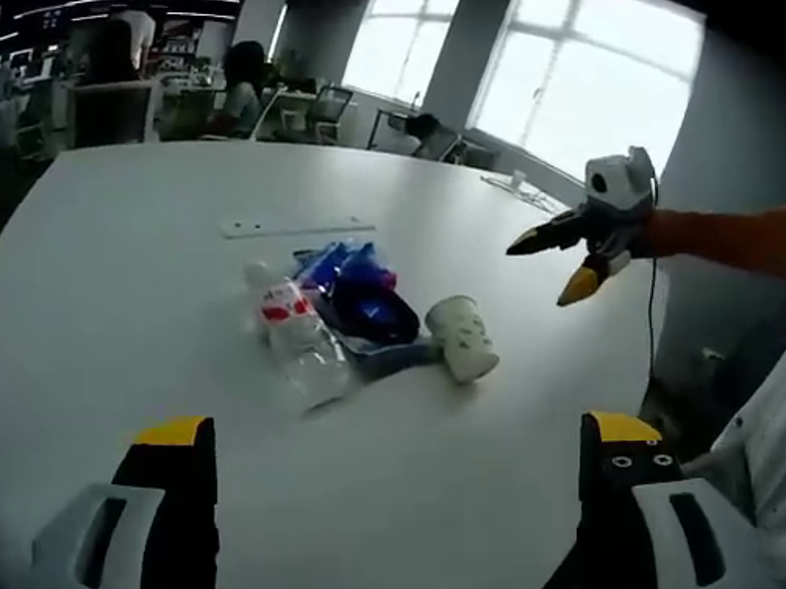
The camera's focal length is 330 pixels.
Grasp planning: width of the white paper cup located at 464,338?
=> 0.055 meters
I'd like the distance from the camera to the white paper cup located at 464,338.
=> 0.343 meters
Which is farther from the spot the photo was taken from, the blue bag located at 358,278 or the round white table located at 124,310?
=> The blue bag
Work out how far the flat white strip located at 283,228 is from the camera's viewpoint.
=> 0.522 meters
